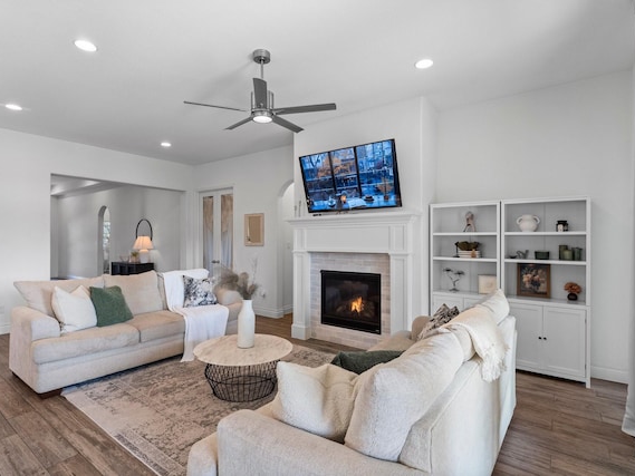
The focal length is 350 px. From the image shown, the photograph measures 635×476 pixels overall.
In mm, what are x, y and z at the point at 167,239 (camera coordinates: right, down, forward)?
(-3318, 23, 7658)

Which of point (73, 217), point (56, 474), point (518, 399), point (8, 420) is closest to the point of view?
point (56, 474)

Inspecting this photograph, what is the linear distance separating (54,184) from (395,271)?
395 inches

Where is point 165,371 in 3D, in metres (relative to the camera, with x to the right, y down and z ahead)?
(-1.52, 1.34, 3.46)

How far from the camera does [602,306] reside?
11.3 ft

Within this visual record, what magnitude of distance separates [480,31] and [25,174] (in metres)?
5.95

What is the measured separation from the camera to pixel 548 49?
2.93m

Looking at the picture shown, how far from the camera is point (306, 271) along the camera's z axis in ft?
15.5

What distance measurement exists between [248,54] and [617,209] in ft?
12.0

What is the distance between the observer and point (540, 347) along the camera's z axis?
11.4ft

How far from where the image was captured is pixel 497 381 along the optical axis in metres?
2.03

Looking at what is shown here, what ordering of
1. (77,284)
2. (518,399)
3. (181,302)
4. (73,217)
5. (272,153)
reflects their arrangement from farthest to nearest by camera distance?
(73,217) → (272,153) → (181,302) → (77,284) → (518,399)

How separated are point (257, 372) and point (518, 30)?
361cm

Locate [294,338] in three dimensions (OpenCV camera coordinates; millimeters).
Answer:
(-324, 1357, 4731)

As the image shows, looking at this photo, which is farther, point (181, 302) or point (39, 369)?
point (181, 302)

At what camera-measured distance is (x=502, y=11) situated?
2.42 metres

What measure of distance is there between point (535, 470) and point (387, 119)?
3389mm

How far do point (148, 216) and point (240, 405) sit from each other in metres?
6.51

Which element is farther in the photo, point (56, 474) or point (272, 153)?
point (272, 153)

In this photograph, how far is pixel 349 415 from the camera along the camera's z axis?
50.8 inches

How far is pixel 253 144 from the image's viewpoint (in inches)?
223

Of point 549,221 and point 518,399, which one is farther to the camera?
point 549,221

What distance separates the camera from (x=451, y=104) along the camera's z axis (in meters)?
4.07
